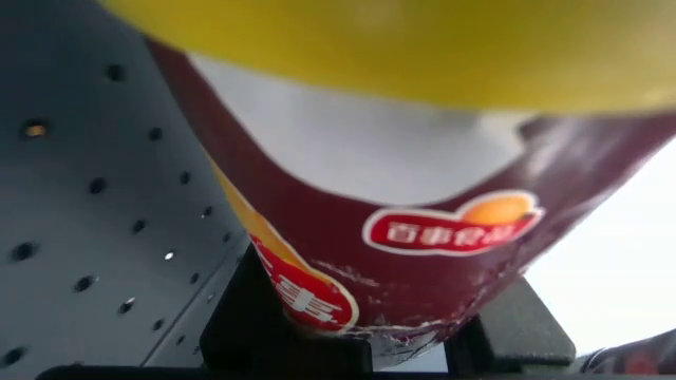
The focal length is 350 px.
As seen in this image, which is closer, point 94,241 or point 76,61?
point 76,61

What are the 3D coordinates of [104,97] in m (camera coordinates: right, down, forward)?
(-0.064, -0.027, 0.094)

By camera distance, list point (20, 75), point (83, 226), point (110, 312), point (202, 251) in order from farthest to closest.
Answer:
point (202, 251)
point (110, 312)
point (83, 226)
point (20, 75)

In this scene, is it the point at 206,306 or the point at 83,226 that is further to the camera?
the point at 206,306

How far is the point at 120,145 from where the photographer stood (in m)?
0.104

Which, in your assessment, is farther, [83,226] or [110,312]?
[110,312]

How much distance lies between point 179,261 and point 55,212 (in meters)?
0.060

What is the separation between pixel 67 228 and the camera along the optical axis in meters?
0.099

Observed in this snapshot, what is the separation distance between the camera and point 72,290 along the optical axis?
0.353ft

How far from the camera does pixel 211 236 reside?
163 millimetres

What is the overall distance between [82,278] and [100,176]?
0.115 ft

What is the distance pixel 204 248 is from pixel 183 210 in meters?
0.029

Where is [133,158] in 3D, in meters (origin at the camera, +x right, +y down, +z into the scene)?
(-0.065, -0.012, 0.110)

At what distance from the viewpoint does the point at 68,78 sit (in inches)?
3.33

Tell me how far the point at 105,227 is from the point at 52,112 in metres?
0.040

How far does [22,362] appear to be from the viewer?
0.335 ft

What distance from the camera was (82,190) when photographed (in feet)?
0.324

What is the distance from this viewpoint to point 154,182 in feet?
0.395

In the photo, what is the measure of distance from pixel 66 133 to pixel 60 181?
0.013m

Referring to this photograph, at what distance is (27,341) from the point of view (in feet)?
0.331

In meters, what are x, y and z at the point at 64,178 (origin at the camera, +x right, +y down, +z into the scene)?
(-0.074, -0.004, 0.093)

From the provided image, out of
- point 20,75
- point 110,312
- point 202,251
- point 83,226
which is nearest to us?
point 20,75

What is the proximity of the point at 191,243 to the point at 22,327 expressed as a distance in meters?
0.062
